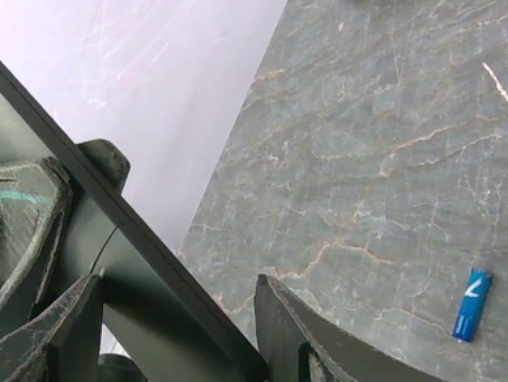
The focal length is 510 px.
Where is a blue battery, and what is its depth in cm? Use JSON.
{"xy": [477, 291], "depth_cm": 29.1}
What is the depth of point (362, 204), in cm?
41.0
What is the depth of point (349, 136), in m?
0.451
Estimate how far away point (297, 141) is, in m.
0.525
